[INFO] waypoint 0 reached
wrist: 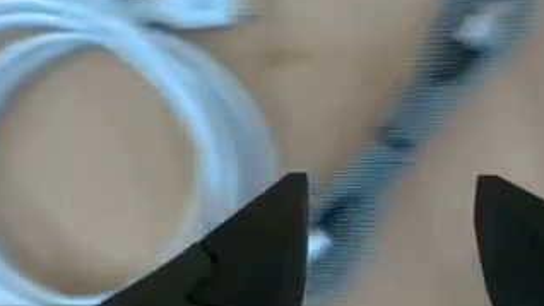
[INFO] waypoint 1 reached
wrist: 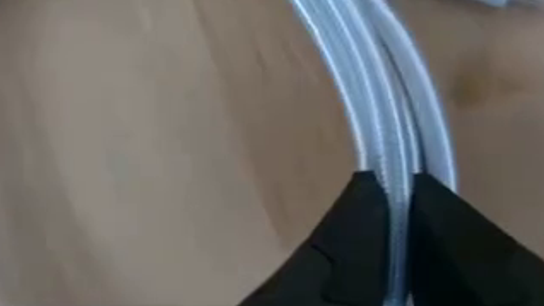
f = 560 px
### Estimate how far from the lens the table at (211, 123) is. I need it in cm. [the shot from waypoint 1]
12.4 cm

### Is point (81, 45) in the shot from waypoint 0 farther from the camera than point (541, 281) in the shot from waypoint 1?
yes

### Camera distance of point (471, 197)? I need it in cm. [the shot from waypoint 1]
11.1 cm

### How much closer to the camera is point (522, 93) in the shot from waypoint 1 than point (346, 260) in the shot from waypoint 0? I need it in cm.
11.9 cm

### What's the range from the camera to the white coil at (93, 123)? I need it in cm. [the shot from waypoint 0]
24.5 cm

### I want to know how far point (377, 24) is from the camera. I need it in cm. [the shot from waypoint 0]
21.2 cm

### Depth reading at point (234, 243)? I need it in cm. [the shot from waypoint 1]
12.8 cm

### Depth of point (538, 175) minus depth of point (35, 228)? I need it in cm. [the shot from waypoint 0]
-5.0 cm

